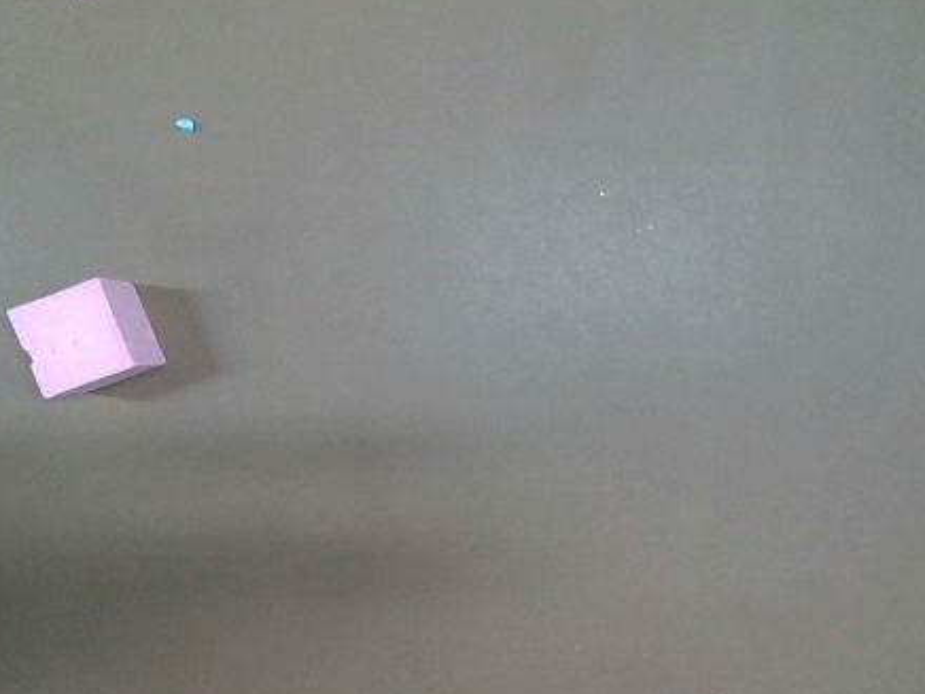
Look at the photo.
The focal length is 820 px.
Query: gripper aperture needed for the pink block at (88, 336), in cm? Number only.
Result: 7.5
